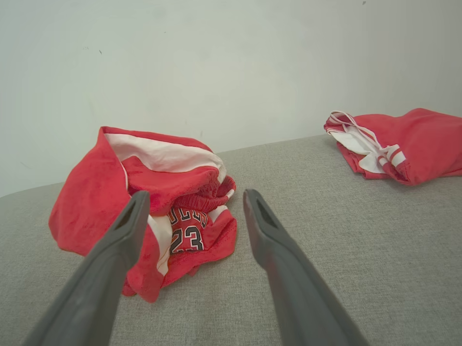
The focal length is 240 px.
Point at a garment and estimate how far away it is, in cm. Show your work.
Location: (160, 164)
Opposite edges: (80, 161), (221, 258)
Size in pixels = √((221 - 80)² + (258 - 161)²) = 171 px
True size ≈ 14.9 cm
Distance from the camera = focal length · true size / size in pixels = 240 · 14.9 / 171 = 20.9 cm
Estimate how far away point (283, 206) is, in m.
0.26
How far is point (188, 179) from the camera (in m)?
0.21
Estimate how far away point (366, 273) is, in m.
0.18
